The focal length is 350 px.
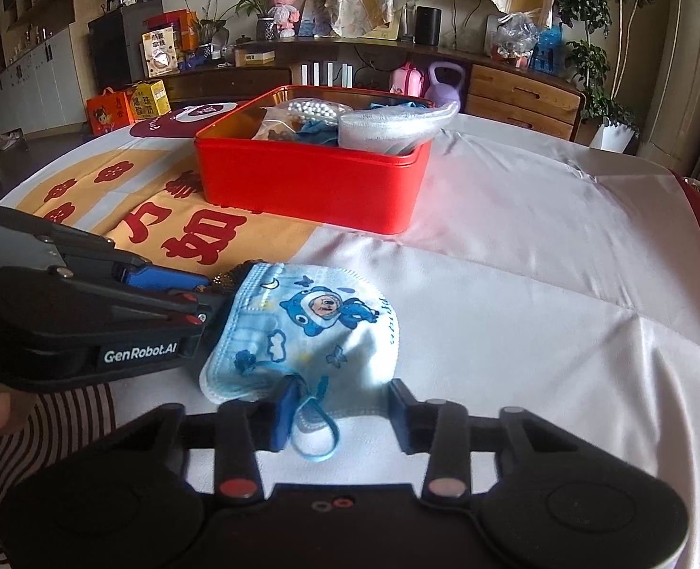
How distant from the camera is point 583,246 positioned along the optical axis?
0.263 m

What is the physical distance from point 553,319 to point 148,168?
1.383 ft

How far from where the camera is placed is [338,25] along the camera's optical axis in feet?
4.669

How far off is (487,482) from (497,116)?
1566 millimetres

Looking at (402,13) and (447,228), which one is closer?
(447,228)

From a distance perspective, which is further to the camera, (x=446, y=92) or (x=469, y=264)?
(x=446, y=92)

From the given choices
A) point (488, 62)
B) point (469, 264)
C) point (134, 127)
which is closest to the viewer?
point (469, 264)

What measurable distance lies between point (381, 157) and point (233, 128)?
16.8 centimetres

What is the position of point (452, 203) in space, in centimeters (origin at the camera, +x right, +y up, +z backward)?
(8.9, 7.0, -29.4)

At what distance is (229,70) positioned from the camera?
1.533 m

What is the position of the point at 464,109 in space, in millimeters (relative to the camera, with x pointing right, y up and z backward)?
(505, 779, -1378)

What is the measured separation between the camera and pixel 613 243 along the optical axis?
27.1cm

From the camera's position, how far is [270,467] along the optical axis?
13.6cm

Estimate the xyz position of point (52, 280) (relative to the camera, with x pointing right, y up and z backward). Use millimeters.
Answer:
(-100, 3, -88)

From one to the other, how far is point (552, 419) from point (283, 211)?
23.2 centimetres

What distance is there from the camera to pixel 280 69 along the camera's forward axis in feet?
4.841

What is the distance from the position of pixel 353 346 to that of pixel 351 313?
0.016 m

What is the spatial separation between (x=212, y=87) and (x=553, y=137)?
1.803 m

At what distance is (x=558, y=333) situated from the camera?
0.190 metres

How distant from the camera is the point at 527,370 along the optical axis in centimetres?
17.4

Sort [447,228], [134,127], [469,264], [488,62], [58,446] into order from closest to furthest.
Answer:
[58,446], [469,264], [447,228], [134,127], [488,62]

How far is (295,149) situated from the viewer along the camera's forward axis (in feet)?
0.747
